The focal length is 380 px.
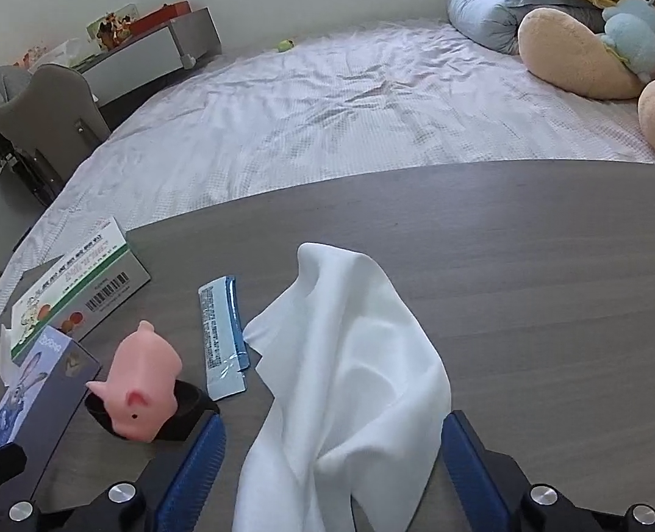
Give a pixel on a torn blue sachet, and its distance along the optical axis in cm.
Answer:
[224,335], 19.2 cm

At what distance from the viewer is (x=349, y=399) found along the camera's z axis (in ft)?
0.424

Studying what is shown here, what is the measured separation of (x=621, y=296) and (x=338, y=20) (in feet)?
5.344

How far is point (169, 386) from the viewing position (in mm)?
146

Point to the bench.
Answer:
(576, 281)

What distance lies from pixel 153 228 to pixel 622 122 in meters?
0.737

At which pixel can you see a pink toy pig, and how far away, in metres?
[142, 390], 0.135 metres

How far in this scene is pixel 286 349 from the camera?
16.8 centimetres

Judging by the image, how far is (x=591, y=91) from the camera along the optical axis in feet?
1.812

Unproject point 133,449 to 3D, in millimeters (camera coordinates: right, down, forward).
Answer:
(-101, 90, 158)

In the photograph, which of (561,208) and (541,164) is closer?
(561,208)

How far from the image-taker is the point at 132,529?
5.6cm

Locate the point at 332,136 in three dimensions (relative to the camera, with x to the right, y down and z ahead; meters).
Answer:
(0.006, -0.201, 0.556)

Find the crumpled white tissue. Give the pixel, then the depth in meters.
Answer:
(336, 403), 0.128 meters

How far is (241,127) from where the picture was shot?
685 millimetres

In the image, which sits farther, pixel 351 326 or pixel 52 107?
pixel 52 107

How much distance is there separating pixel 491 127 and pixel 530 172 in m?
0.309

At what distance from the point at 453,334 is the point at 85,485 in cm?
21.0

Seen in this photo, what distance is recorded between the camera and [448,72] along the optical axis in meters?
0.718

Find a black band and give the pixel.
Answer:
(192, 417)

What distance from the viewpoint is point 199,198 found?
51.2 cm
